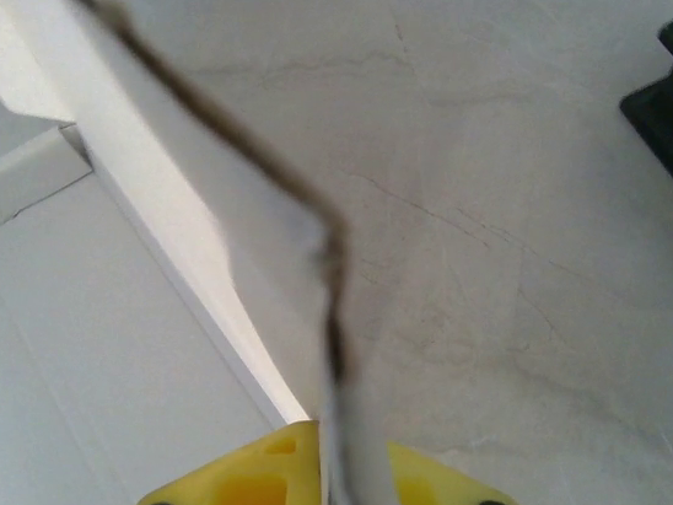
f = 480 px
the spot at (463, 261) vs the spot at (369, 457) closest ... the spot at (369, 457)
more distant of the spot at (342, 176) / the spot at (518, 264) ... the spot at (342, 176)
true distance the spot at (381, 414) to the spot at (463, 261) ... 6.7 cm
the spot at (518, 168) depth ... 19.7 cm
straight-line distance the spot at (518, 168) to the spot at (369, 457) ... 15.4 cm
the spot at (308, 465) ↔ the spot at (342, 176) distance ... 15.7 cm
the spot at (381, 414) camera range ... 18.1 cm
